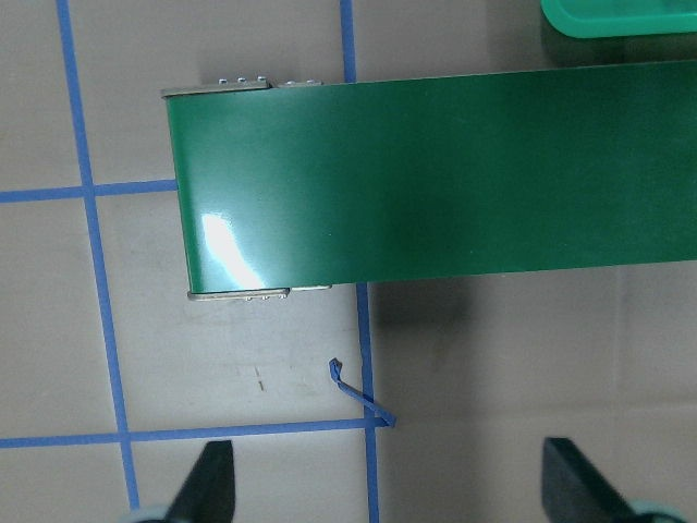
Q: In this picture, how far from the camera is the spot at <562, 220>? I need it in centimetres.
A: Looks like 38.6 centimetres.
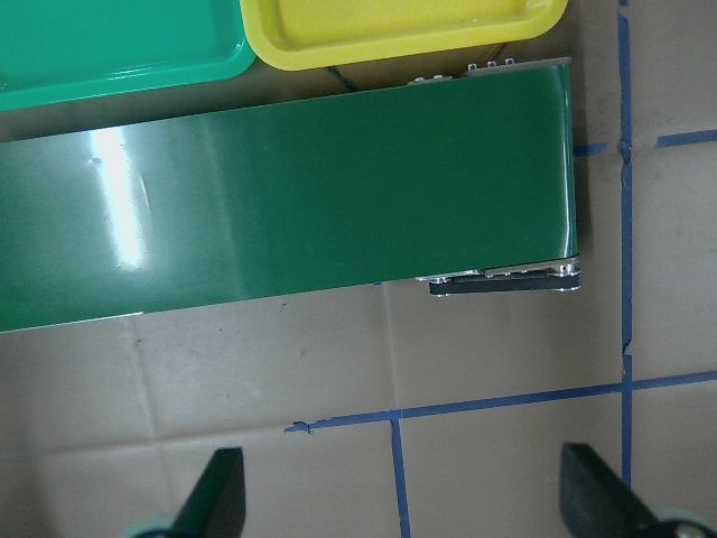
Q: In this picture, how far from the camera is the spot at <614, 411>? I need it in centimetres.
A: Looks like 53.4 centimetres.
